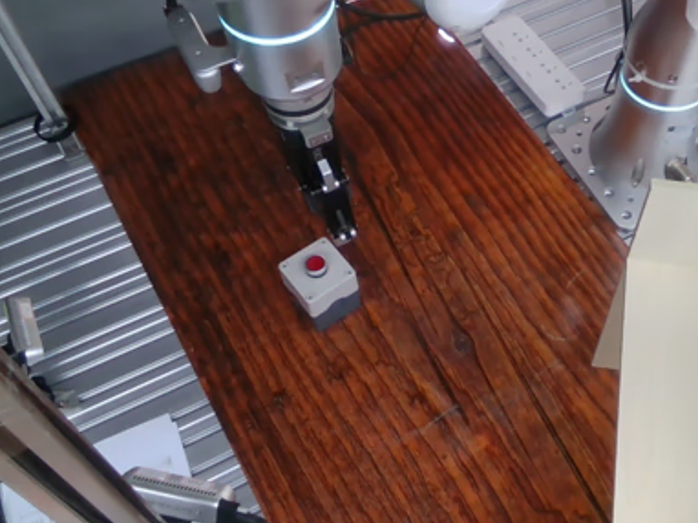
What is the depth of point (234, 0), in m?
0.673
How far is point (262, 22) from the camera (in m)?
0.690
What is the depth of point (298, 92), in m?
0.765
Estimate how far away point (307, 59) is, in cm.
73.8
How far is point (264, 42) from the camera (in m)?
0.722
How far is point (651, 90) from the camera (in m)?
1.092
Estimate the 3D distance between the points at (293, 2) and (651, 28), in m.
0.510
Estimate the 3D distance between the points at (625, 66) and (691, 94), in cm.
9.3
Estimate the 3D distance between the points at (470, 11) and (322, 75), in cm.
16.7
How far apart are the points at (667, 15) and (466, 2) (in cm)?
42.3
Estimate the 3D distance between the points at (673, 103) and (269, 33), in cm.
59.2
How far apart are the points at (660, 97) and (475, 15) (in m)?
0.485
